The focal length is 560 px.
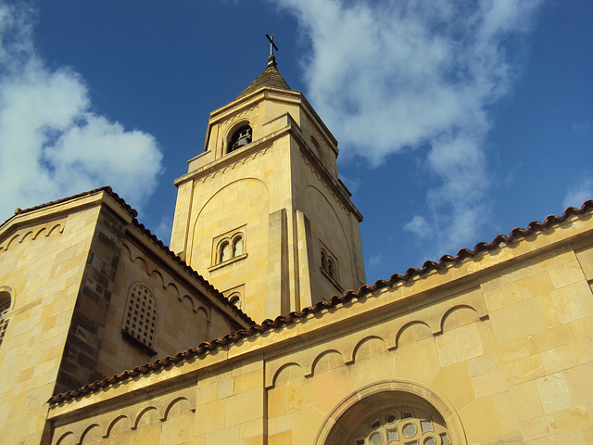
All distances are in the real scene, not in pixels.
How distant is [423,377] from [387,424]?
0.82 metres

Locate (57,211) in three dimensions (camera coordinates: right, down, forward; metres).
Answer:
(-5.81, -0.26, 13.57)

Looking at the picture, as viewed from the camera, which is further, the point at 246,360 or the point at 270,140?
the point at 270,140

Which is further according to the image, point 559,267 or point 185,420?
point 185,420

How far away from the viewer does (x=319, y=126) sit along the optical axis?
27391mm

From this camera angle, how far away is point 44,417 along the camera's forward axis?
32.5ft

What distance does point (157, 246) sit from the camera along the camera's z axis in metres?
14.4

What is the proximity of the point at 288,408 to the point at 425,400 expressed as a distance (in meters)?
1.99

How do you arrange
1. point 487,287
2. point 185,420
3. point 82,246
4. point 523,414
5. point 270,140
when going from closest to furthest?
point 523,414 < point 487,287 < point 185,420 < point 82,246 < point 270,140

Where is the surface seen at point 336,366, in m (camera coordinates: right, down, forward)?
(0.57, 2.03, 7.86)

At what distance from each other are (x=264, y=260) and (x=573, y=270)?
1331 centimetres

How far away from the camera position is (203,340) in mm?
15023

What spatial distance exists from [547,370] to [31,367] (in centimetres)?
920

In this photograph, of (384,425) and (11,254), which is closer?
(384,425)

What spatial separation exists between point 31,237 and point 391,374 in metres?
10.2

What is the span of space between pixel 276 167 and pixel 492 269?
15354 millimetres

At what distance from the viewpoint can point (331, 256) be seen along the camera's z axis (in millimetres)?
21812

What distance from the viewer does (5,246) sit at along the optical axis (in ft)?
46.2

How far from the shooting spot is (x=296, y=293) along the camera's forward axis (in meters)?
18.0

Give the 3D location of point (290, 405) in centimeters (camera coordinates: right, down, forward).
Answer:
(-9, 259, 788)

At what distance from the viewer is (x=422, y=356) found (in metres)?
7.31

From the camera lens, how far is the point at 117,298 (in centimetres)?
1268

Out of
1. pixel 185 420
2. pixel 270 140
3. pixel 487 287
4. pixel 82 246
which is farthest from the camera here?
pixel 270 140
